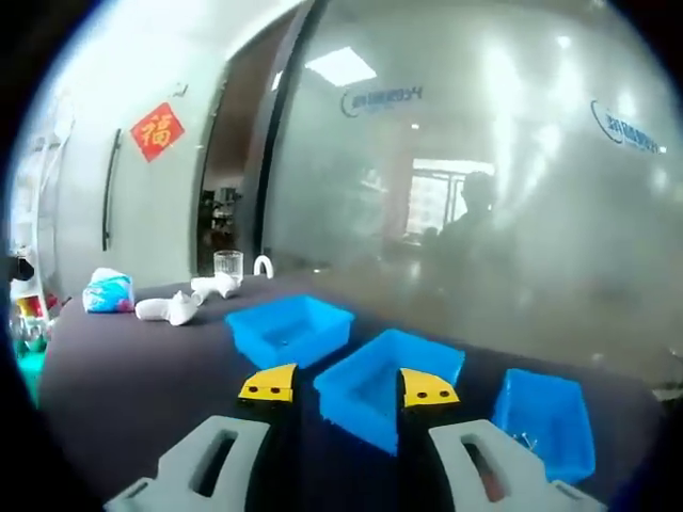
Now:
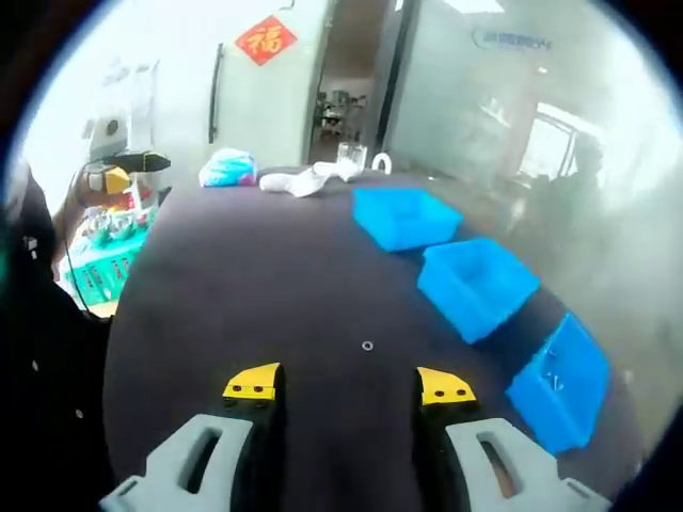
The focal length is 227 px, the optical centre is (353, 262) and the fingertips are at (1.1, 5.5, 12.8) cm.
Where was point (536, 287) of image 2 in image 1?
[463, 358]
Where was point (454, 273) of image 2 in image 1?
[361, 397]
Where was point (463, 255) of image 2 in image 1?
[366, 364]
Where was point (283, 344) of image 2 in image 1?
out of view
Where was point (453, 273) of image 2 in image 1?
[359, 398]
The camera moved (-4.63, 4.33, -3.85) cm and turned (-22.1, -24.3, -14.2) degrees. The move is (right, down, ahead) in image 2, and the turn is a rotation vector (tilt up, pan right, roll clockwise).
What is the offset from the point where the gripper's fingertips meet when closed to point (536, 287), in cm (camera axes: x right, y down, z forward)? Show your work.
In image 1: (463, 358)
Lens distortion: too large to triangulate
Depth by eye ≈ 23.2 cm
Right of the camera ≈ 24.7 cm
Down from the camera ≈ 3.3 cm
From the fingertips = (right, down, depth) − fingertips = (24.7, 3.3, 23.2) − (1.1, 5.5, 12.8) = (23.6, -2.2, 10.4) cm
If I closed now, would that point be between the fingertips? no
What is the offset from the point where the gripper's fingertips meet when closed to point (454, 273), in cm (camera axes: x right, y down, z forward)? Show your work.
In image 1: (361, 397)
Lens distortion: too large to triangulate
Depth by eye ≈ 22.4 cm
Right of the camera ≈ 10.6 cm
Down from the camera ≈ 1.2 cm
From the fingertips = (right, down, depth) − fingertips = (10.6, 1.2, 22.4) − (1.1, 5.5, 12.8) = (9.5, -4.3, 9.6) cm
If I closed now, would that point be between the fingertips? no
